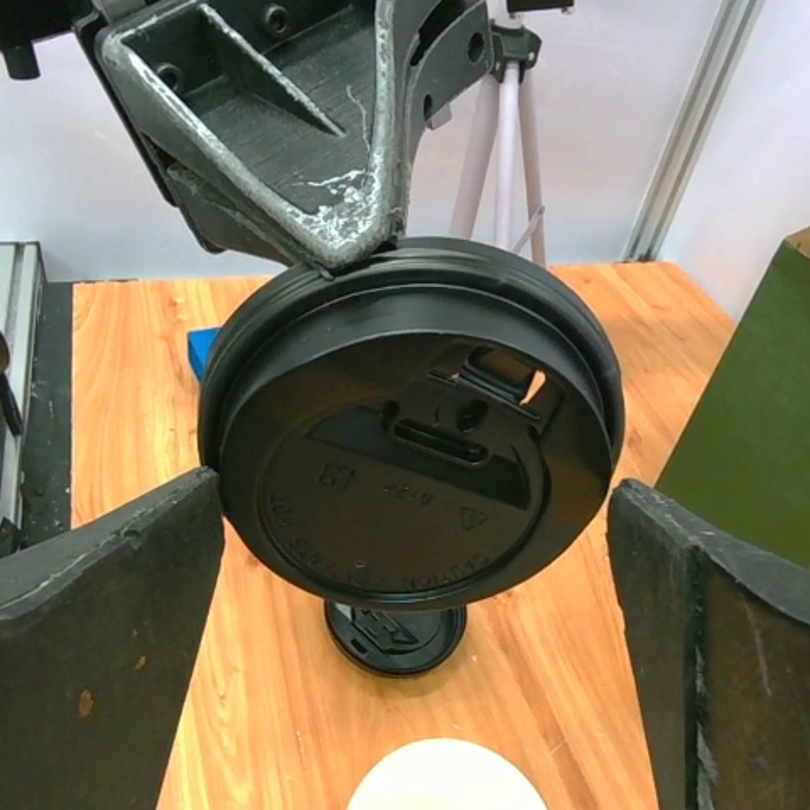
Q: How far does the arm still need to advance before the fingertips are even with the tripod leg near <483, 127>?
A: 41.0cm.
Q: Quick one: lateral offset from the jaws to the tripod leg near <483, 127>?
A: Close to 3.4cm to the right.
